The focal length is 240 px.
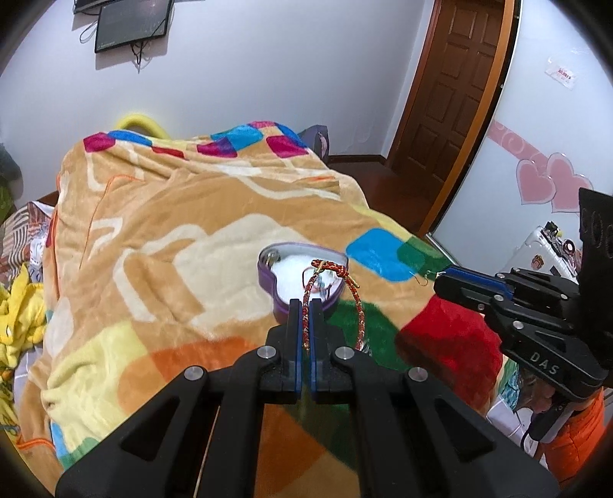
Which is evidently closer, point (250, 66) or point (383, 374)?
point (383, 374)

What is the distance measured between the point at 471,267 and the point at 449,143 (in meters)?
1.036

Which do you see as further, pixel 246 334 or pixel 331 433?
pixel 246 334

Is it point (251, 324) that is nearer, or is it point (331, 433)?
point (331, 433)

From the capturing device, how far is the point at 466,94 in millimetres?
1165

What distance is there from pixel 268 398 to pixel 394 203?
177.7cm

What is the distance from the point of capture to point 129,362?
0.435 ft

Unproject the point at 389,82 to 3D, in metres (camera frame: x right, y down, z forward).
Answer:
(0.692, -1.376, 1.538)

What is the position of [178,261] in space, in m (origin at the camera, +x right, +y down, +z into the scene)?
(-0.157, 0.018, 0.258)

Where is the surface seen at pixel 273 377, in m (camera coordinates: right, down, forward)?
(-0.011, 0.044, 0.071)

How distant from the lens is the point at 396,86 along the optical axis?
1.590 m

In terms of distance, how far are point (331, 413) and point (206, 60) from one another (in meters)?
1.462

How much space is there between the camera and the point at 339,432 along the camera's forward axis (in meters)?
0.146

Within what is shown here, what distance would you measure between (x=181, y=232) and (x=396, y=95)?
84.67 inches

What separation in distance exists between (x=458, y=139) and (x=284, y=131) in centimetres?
145.7

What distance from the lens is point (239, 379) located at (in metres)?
0.064

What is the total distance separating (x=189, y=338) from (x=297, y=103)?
157.4cm

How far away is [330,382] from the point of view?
68 millimetres

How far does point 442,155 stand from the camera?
5.104 ft

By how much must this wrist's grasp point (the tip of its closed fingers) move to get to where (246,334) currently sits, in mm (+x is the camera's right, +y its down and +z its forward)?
(-58, 49, 78)

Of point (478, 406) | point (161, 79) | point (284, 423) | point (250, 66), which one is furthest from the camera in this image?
point (250, 66)

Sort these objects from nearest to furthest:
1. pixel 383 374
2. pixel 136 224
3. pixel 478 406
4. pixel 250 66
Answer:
pixel 383 374 → pixel 478 406 → pixel 136 224 → pixel 250 66

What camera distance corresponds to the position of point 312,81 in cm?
128.6

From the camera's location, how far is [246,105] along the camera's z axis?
1.212m

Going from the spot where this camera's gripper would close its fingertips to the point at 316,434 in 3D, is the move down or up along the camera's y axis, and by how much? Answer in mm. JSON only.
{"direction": "down", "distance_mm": 111}

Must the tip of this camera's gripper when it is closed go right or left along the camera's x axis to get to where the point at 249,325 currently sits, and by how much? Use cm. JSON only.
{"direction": "left", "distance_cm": 5.5}

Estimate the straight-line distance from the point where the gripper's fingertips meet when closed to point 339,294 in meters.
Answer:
0.109
